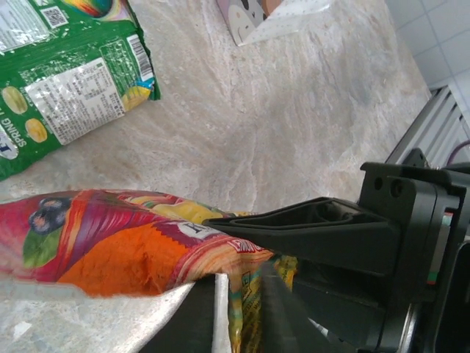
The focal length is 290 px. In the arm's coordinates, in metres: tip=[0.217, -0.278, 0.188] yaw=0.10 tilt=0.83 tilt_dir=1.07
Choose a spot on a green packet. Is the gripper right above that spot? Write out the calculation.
Green packet: at (77, 69)
Where the gripper would land: (238, 277)
Gap right in the image ~ -0.051 m
Gap up in the image ~ 0.132 m
Image right, in the arm's axes = (cos(yaw), sin(yaw)) = (cos(0.10), sin(0.10)) = (0.995, 0.100)
Image up, in the arm's axes = (-sin(yaw), cos(yaw)) = (-0.100, 0.995)
Move = gap right * image right + gap up * image up = -0.051 * (0.995, 0.100) + 0.132 * (-0.100, 0.995) = (-0.064, 0.126) m
Goal = tip + move = (0.217, -0.278) + (-0.064, 0.126) = (0.153, -0.152) m
Length of the move = sqrt((-0.064)**2 + 0.126**2) = 0.141 m
Lined up (within 0.02 m)? 0.141 >= 0.02, so no
